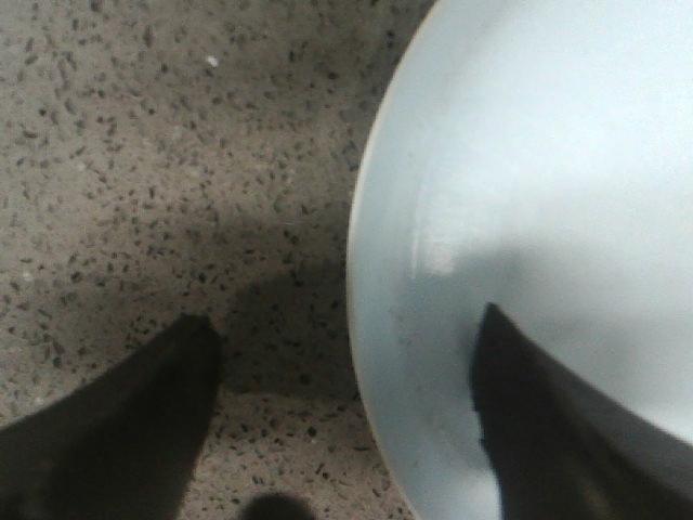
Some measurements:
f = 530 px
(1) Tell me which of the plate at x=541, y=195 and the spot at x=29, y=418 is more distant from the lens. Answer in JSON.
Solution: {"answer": "plate at x=541, y=195"}
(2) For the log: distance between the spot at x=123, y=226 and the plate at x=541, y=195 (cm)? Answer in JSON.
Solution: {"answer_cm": 9.8}
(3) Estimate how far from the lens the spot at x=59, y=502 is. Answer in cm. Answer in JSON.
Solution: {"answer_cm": 7.0}
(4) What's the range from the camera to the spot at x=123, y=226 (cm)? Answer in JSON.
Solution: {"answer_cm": 12.7}
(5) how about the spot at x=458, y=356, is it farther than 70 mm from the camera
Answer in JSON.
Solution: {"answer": true}
